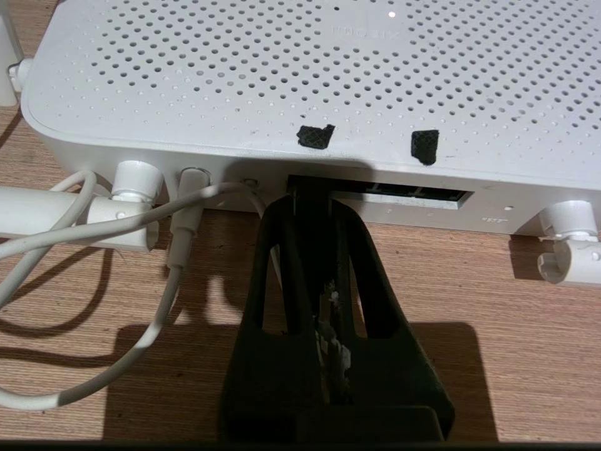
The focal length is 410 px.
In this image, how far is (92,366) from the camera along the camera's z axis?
0.112 m

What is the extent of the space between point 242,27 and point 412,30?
53 millimetres

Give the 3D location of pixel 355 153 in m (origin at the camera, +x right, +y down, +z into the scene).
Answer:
(0.014, -0.019, 0.109)

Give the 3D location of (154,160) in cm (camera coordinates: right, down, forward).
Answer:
(-4.1, -1.8, 11.0)

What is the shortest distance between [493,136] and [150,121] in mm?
94

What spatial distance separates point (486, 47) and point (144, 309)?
13.2 cm

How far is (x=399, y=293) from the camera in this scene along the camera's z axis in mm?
132

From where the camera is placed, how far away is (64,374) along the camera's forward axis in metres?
0.110

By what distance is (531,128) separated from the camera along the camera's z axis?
0.389ft

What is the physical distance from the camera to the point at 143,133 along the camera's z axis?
0.347 feet

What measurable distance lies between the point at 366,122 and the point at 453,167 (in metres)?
0.026

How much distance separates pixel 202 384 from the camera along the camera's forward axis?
113 mm

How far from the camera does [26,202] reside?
0.339ft

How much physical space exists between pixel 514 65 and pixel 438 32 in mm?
25

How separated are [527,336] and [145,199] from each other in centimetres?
12.3

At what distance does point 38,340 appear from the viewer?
11.3 centimetres

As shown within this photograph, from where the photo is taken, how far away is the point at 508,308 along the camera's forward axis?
13.4cm

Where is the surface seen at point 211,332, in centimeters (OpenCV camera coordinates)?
(-2.7, 3.2, 12.0)
